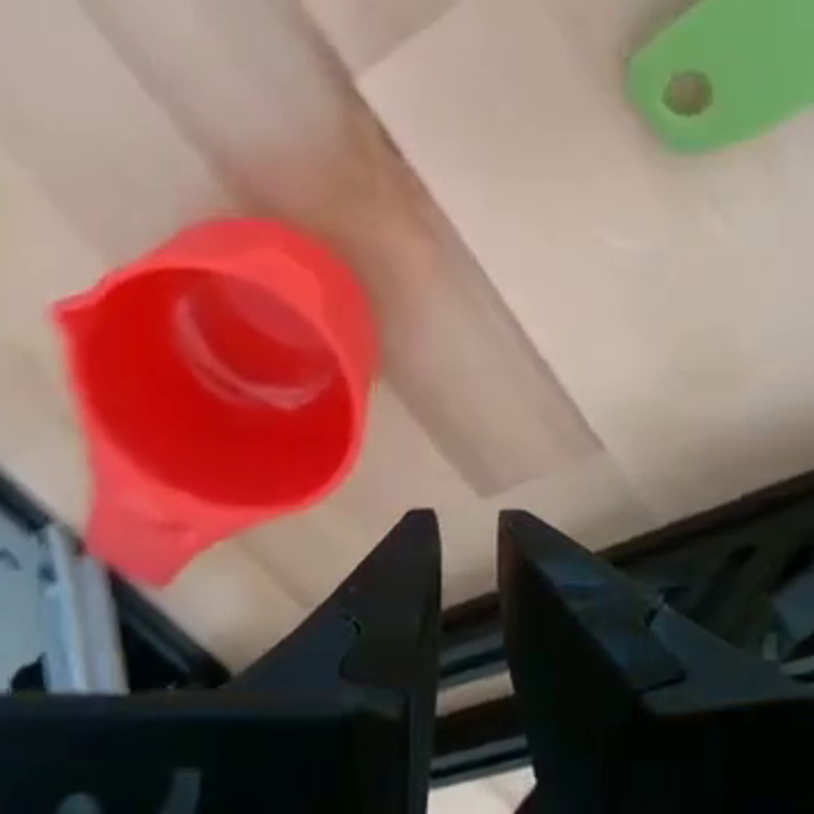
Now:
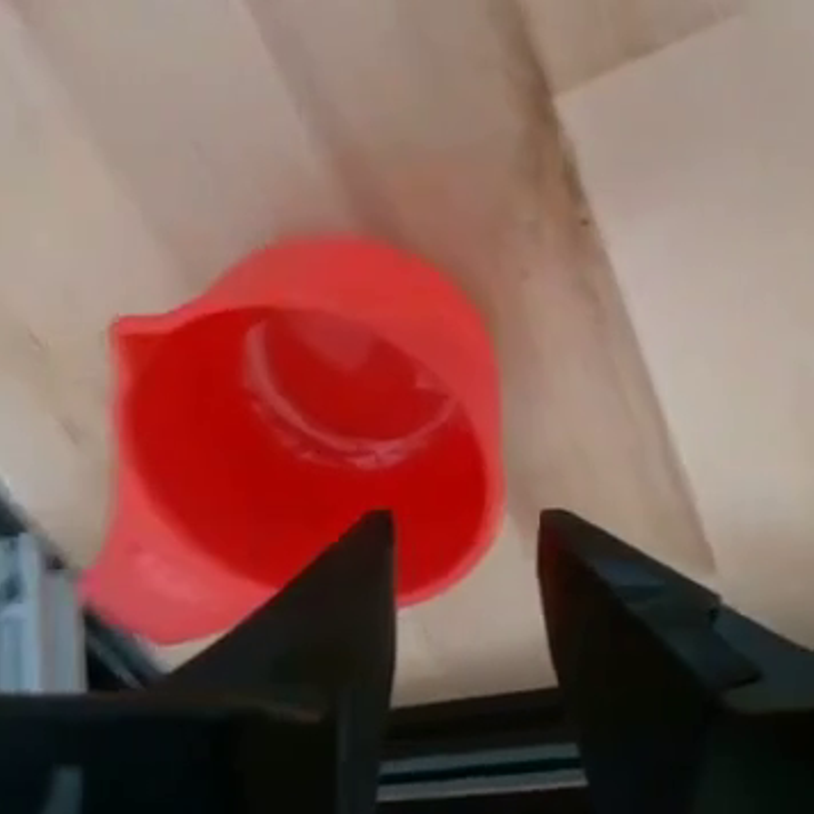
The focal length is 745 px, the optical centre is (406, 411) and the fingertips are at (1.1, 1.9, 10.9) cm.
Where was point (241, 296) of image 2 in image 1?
[136, 264]
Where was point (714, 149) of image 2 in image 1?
[484, 95]
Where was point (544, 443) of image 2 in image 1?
[430, 361]
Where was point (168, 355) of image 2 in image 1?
[102, 327]
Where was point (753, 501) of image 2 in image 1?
[612, 384]
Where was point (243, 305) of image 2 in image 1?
[143, 274]
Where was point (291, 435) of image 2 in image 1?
[228, 388]
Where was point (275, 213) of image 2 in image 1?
[176, 210]
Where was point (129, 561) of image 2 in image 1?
[118, 511]
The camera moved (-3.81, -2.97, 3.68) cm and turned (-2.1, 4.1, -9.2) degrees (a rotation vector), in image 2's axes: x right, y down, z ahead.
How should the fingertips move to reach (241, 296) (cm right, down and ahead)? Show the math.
Same point in image 1: (136, 264)
Lens distortion: small
Without the rotation = (136, 264) rotated by (2.1, -4.1, 9.2) degrees = (102, 184)
Shift in x = 102 - 241 = -139 px
Pixels from centre = 102 - 406 = -304 px
Depth = (focal length * move right - pixels from centre * move ahead) / shift = (745 * (-3.81) - (-304) * 3.68) / (-139) = (-2838.45 - (-1118.72)) / (-139) = -1719.73 / (-139) = 12.4 cm
Right of the camera = (x - centre x) * depth / focal length = (241 - 406) * 12.4 / 745 = -2.7 cm
Down from the camera = (y - centre y) * depth / focal length = (296 - 411) * 12.4 / 745 = -1.9 cm
From the fingertips = (right, down, depth) - fingertips = (-2.7, -1.9, 12.4) - (1.1, 1.9, 10.9) = (-3.8, -3.8, 1.5) cm
Would the fingertips close on that exact spot? no
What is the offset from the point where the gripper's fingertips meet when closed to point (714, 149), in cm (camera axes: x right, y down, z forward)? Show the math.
Same point in image 1: (484, 95)
Lens distortion: small
Without the rotation = (484, 95) rotated by (2.1, -4.1, 9.2) degrees = (483, 77)
Shift in x = 483 - 714 = -231 px
Pixels from centre = 483 - 406 = 77 px
Depth = (focal length * move right - pixels from centre * move ahead) / shift = (745 * (-3.81) - 77 * 3.68) / (-231) = (-2838.45 - 283.36) / (-231) = -3121.81 / (-231) = 13.5 cm
Right of the camera = (x - centre x) * depth / focal length = (714 - 406) * 13.5 / 745 = 5.6 cm
Down from the camera = (y - centre y) * depth / focal length = (149 - 411) * 13.5 / 745 = -4.7 cm
From the fingertips = (right, down, depth) - fingertips = (5.6, -4.7, 13.5) - (1.1, 1.9, 10.9) = (4.5, -6.6, 2.6) cm
Would the fingertips close on that exact spot? no
